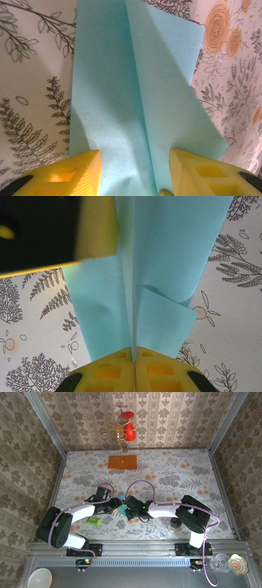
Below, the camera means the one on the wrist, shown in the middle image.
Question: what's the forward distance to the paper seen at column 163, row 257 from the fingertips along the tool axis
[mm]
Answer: 33 millimetres

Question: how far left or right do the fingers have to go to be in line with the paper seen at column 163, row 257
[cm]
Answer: Right by 1.9 centimetres

